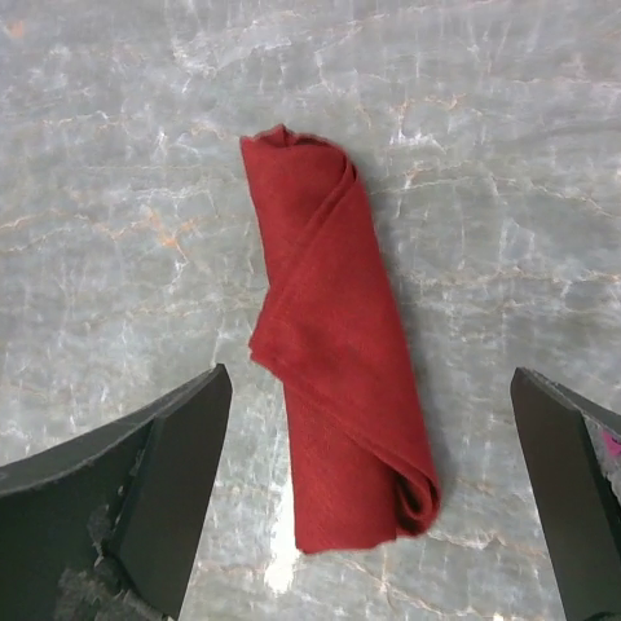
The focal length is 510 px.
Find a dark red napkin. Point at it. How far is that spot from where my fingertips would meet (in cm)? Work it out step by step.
Where the fingertips would meet: at (370, 382), depth ≈ 14.9 cm
Dark red napkin: at (329, 335), depth ≈ 28.1 cm
Forward = object depth − fingertip depth = 28.1 − 14.9 = 13.2 cm
Right of the fingertips ≈ -2.4 cm
Down from the fingertips ≈ -0.7 cm
Distance = √(forward² + right² + down²) = √(13.2² + (-2.4)² + (-0.7)²) = 13.4 cm
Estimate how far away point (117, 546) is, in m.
0.086
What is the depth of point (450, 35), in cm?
32.5
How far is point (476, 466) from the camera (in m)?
0.286
